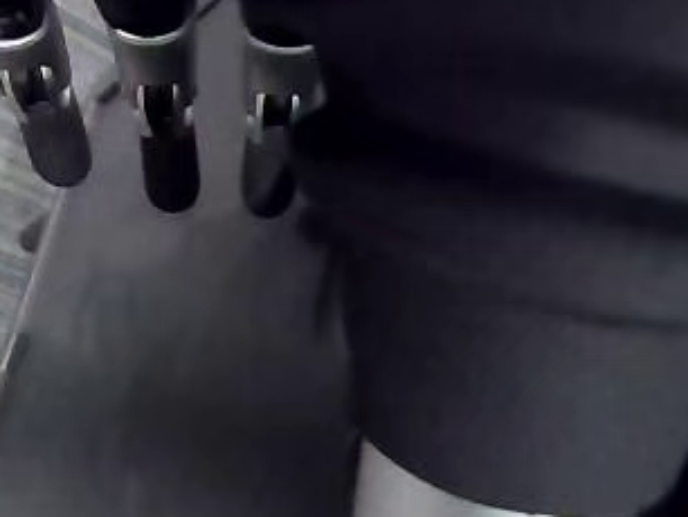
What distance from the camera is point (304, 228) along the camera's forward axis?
0.562ft

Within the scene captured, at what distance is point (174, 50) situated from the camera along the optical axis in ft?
0.482

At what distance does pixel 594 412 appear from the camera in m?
0.061

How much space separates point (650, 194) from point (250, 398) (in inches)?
4.89

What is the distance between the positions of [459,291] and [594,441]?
0.019m

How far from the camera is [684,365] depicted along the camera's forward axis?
0.203 feet

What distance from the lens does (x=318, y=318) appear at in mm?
155

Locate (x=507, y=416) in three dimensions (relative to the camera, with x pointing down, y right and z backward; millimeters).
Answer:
(15, 15, -62)

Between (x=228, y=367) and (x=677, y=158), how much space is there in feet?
0.455

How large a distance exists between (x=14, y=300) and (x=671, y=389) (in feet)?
1.925

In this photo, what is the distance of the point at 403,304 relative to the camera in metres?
0.063

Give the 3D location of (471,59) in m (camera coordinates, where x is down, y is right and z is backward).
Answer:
(-0.015, 0.010, -0.054)

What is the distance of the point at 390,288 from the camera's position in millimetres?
64

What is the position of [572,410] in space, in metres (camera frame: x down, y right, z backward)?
(0.014, 0.020, -0.061)

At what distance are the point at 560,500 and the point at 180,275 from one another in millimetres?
173

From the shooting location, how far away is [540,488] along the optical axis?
0.064 metres

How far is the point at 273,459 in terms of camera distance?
148mm
